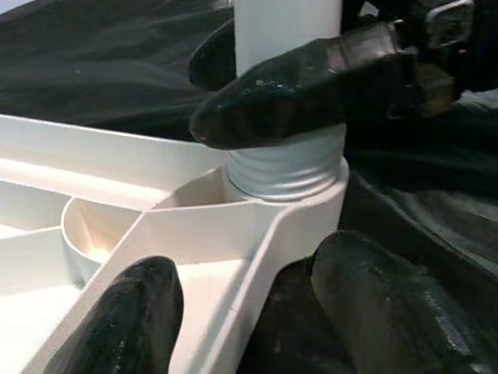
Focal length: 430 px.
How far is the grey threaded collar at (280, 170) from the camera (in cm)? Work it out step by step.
Actual span ≈ 4.6 cm
Edges: (231, 183), (342, 156)
Span in the image = √((342 − 231)² + (183 − 156)²) = 114 px
Depth = focal length × actual span / span in the image = 430 × 4.6 / 114 = 17.4 cm
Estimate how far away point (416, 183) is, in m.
0.20
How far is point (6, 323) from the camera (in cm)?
16.7
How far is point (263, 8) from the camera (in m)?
0.13
